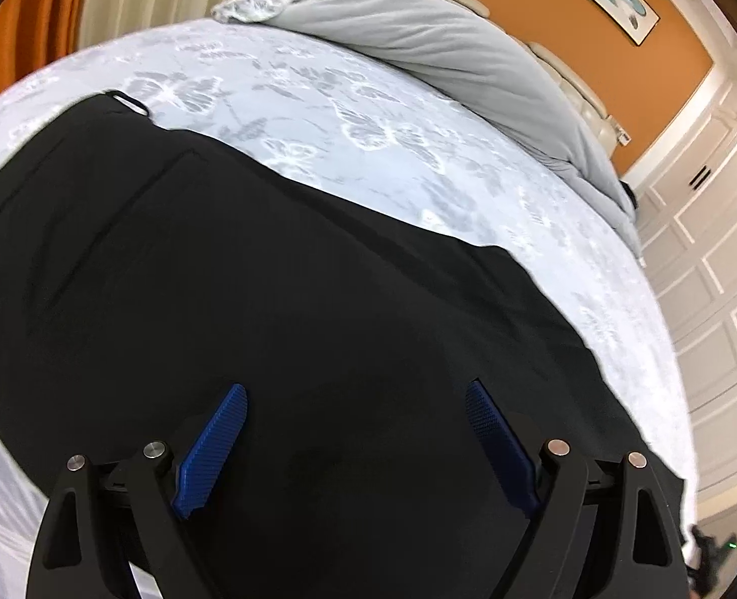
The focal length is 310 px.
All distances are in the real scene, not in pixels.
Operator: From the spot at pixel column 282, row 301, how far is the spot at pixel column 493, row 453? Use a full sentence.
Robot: The actual distance between the spot at pixel column 282, row 301 and the spot at pixel column 493, row 453 is close to 10.4 centimetres.
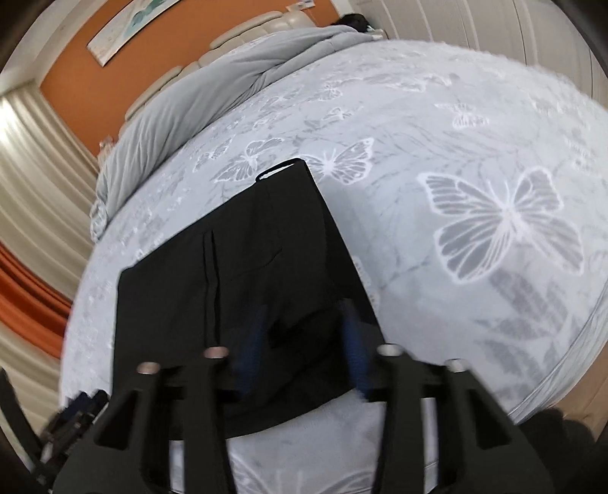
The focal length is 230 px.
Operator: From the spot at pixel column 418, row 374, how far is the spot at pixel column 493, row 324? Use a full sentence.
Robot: The actual distance between the spot at pixel column 418, row 374 and the spot at pixel column 493, row 324 is close to 8.3 centimetres.
